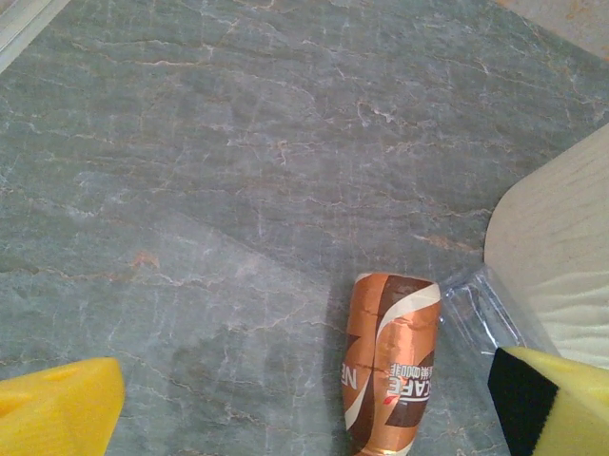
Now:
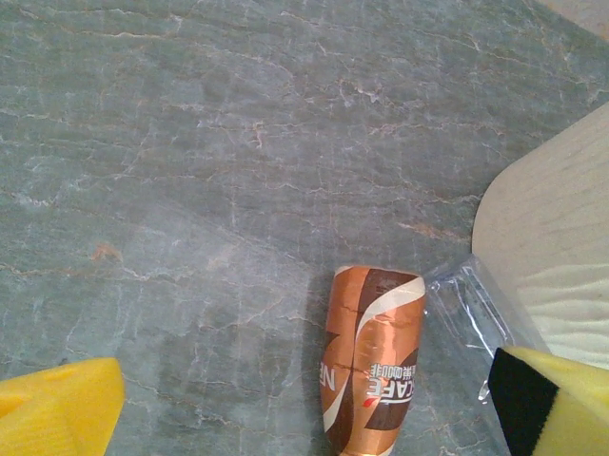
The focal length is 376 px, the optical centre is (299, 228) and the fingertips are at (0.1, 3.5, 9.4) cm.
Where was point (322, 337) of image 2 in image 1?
[343, 341]
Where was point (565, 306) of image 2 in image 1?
[574, 312]
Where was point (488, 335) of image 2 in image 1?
[502, 342]
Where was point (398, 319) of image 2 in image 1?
[415, 322]
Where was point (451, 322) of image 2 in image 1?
[465, 329]
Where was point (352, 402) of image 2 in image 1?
[373, 400]
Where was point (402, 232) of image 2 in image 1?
[417, 243]
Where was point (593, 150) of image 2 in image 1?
[596, 166]
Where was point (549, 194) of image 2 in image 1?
[556, 207]
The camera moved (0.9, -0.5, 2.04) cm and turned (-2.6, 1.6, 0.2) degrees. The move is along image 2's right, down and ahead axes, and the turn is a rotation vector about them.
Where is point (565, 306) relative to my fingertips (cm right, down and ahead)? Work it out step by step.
Match in image 1: (574, 312)
Lens distortion: small
Corrected for the turn = (574, 312) rotated by (2.6, -1.6, -0.2) degrees = (556, 292)
Disparity in y = 292 - 306 = -14 px
Pixels from centre = 292 - 228 = 64 px
Depth = (focal length · move down - pixels from centre · move ahead) / disparity = (376 · (-0.5) - 64 · 2.04) / (-14) = (-188 - 130.56) / (-14) = -318.56 / (-14) = 22.8 cm
Right of the camera ≈ 16.4 cm
Down from the camera ≈ 4.8 cm
Offset = (right, down, depth) - fingertips = (16.4, 4.8, 22.8) - (0.1, 3.5, 9.4) = (16.3, 1.3, 13.4) cm
If I closed now, would that point be between the fingertips? no
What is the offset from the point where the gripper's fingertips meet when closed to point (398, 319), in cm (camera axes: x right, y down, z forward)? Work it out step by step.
Match in image 1: (415, 322)
Lens distortion: small
Corrected for the turn = (415, 322) rotated by (2.6, -1.6, -0.2) degrees = (403, 303)
Disparity in y = 303 - 319 = -16 px
Pixels from centre = 303 - 228 = 75 px
Depth = (focal length · move down - pixels from centre · move ahead) / disparity = (376 · (-0.5) - 75 · 2.04) / (-16) = (-188 - 153) / (-16) = -341 / (-16) = 21.3 cm
Right of the camera = (x - centre x) · depth / focal length = (398 - 299) · 21.3 / 376 = 5.6 cm
Down from the camera = (y - centre y) · depth / focal length = (319 - 228) · 21.3 / 376 = 5.2 cm
Offset = (right, down, depth) - fingertips = (5.6, 5.2, 21.3) - (0.1, 3.5, 9.4) = (5.5, 1.7, 11.9) cm
If I closed now, would that point be between the fingertips? no
